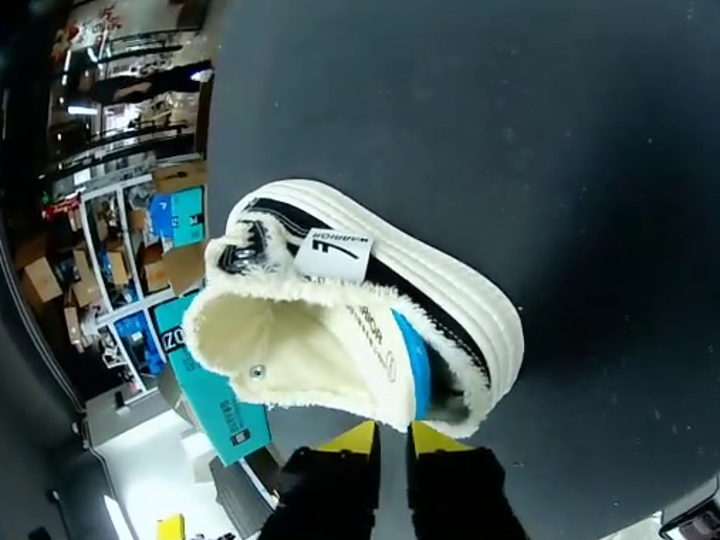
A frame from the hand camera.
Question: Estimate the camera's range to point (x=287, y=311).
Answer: From the lens, point (x=287, y=311) is about 174 mm away.

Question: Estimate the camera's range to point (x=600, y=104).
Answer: From the lens, point (x=600, y=104) is about 76 mm away.

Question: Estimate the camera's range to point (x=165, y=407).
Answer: From the lens, point (x=165, y=407) is about 2702 mm away.

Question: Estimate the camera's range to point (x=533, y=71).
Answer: From the lens, point (x=533, y=71) is about 93 mm away.

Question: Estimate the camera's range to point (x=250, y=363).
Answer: From the lens, point (x=250, y=363) is about 165 mm away.

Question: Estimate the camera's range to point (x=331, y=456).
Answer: From the lens, point (x=331, y=456) is about 72 mm away.

